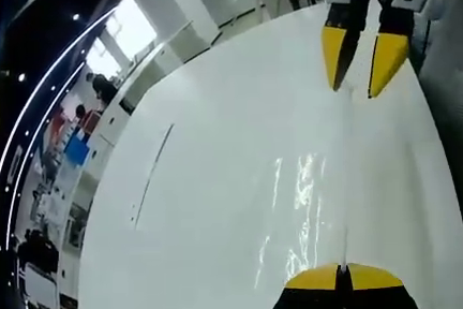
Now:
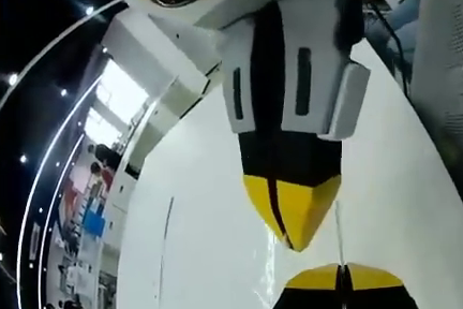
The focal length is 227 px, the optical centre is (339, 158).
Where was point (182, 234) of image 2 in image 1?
[176, 161]
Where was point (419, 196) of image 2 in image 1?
[413, 156]
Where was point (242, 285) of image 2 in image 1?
[232, 210]
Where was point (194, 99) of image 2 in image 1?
[202, 48]
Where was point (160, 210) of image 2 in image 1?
[155, 139]
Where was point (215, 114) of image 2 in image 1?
[232, 59]
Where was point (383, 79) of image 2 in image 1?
hidden
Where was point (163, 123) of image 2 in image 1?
[167, 65]
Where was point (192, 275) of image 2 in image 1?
[179, 199]
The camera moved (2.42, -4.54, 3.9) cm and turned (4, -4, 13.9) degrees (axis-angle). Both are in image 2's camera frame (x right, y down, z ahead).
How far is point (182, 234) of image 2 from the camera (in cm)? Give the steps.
Match in image 1: (176, 161)
Lens distortion: too large to triangulate
Estimated depth ≈ 37.1 cm
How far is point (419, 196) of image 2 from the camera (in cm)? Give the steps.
Match in image 1: (413, 156)
Lens distortion: too large to triangulate
Estimated depth ≈ 21.1 cm
